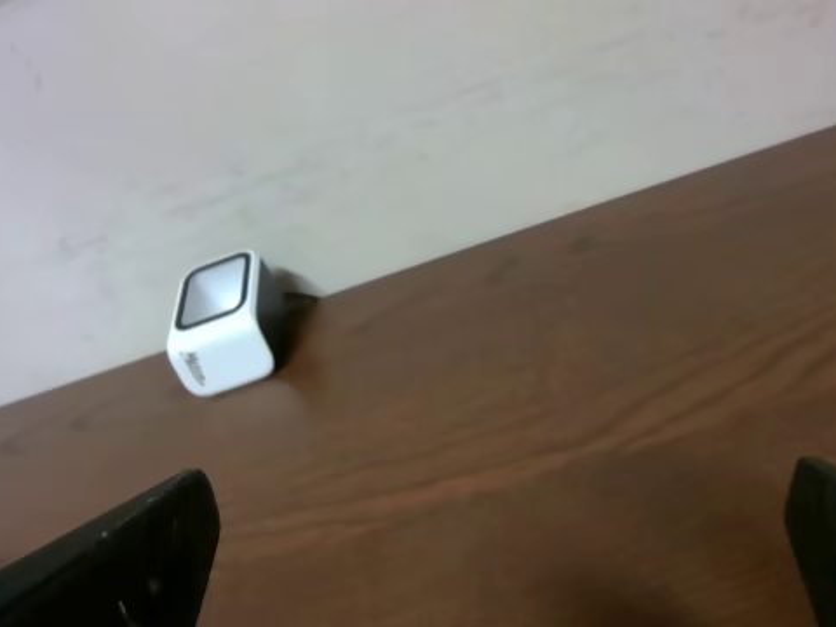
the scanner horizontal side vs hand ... left
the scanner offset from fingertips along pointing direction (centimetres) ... 36
